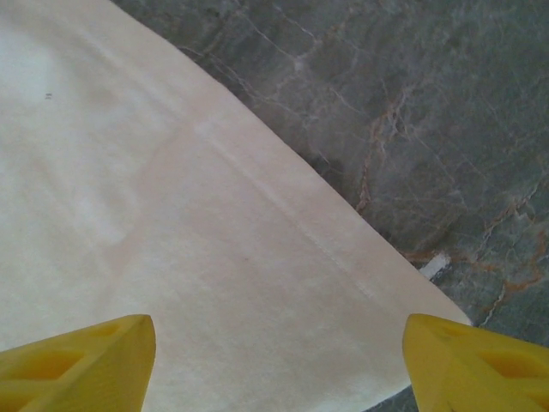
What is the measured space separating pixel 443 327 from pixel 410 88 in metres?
0.088

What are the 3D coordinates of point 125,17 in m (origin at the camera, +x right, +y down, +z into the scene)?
(-0.061, -0.075, 0.133)

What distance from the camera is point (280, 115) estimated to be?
5.18 inches

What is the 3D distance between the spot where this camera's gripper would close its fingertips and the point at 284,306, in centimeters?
4.3

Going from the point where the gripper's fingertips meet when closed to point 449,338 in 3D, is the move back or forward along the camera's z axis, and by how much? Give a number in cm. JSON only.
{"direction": "back", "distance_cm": 1.9}

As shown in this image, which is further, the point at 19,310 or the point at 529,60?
the point at 19,310

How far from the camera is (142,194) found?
137mm

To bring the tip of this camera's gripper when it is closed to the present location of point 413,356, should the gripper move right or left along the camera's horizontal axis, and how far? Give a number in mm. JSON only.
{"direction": "right", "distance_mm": 35}

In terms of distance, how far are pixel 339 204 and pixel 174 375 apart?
100mm

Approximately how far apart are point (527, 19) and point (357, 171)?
0.083 m

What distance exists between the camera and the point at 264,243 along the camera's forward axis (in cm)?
13.5

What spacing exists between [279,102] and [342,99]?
25mm

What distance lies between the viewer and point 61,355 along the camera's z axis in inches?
2.78

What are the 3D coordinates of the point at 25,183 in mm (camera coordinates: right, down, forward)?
(-107, -8, 140)

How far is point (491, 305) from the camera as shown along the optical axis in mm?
130

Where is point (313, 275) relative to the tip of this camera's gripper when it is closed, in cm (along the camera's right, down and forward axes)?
(1.4, -0.6, 4.1)

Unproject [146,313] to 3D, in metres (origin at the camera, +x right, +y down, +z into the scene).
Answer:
(-0.055, 0.046, 0.140)

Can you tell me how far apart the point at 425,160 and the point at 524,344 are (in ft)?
0.242

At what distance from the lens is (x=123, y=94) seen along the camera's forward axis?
13.5cm

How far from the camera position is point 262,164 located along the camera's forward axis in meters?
0.133

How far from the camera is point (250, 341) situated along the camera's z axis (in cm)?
13.8

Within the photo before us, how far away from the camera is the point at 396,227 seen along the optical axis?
13.1 centimetres

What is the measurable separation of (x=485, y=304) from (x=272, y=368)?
0.089 meters
